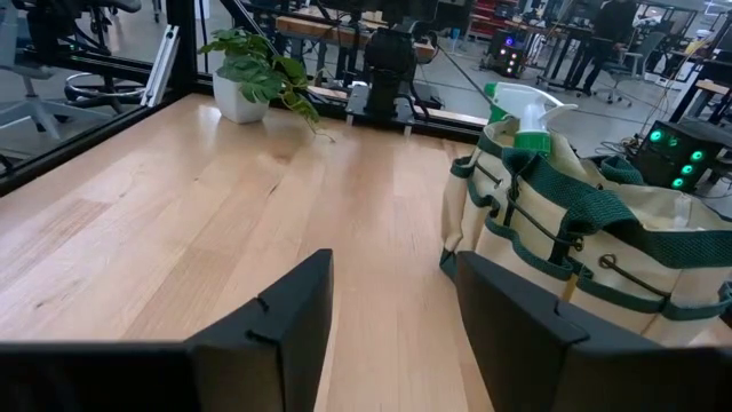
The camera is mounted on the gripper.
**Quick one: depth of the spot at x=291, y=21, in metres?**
1.685

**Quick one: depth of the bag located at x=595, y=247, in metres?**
0.216

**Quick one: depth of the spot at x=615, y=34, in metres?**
4.278

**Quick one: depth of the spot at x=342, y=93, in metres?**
0.770

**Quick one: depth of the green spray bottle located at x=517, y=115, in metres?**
0.299

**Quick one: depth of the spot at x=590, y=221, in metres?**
0.210

